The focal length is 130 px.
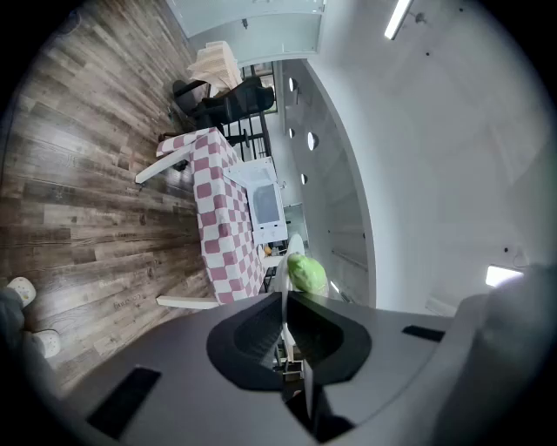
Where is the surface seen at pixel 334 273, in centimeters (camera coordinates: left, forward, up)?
(-256.3, 570.7, -227.0)

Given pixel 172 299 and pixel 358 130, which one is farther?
pixel 358 130

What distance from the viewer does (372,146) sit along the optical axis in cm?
161.2

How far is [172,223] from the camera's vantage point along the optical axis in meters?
1.02

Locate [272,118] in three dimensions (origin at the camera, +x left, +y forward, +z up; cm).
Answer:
(36.8, 568.9, 552.1)

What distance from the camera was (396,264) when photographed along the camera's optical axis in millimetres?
1546

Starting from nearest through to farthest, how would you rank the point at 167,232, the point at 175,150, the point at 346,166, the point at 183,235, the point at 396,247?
the point at 175,150 → the point at 167,232 → the point at 183,235 → the point at 396,247 → the point at 346,166

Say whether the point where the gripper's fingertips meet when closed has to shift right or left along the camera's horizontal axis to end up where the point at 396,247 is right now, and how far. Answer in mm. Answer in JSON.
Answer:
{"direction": "right", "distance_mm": 1709}

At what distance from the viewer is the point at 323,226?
603.6 centimetres

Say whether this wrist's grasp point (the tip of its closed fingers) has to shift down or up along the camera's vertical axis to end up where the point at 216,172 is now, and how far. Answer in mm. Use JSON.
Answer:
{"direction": "up", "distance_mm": 306}

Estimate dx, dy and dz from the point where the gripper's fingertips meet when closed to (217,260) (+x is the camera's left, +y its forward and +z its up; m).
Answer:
(0.313, 0.481, -0.122)

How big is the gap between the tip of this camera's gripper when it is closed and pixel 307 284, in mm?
17

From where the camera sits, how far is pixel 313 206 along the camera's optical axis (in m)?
6.05

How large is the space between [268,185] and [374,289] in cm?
206.9

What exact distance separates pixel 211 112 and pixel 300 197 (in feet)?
18.73

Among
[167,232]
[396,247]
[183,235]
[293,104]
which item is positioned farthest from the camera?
[293,104]

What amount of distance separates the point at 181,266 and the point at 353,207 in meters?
4.19

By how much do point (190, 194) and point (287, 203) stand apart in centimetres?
533.5

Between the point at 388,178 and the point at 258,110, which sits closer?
the point at 258,110

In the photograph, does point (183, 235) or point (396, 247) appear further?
point (396, 247)

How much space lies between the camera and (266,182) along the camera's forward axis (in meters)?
0.92

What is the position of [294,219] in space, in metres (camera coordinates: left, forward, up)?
(-0.746, 6.651, 0.246)

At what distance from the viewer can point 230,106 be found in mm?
875

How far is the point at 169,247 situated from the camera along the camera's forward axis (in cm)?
93.4

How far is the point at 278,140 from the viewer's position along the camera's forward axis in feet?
19.83

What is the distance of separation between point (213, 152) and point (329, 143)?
4.65 m

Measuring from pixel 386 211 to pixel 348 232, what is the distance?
2742 millimetres
